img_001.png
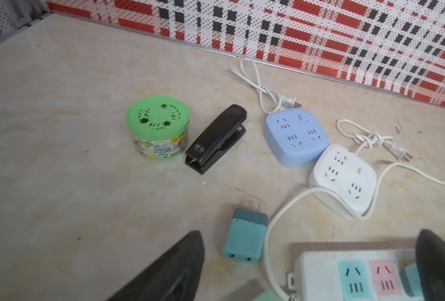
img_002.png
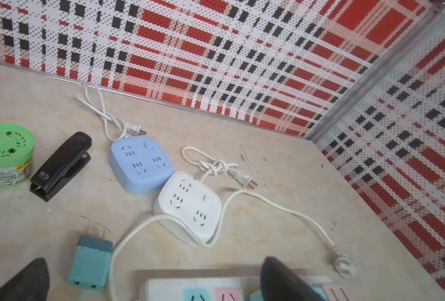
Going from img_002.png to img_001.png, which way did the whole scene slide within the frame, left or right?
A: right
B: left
A
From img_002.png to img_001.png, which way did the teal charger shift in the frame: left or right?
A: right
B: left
A
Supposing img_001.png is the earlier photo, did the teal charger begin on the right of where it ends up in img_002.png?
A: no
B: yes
B
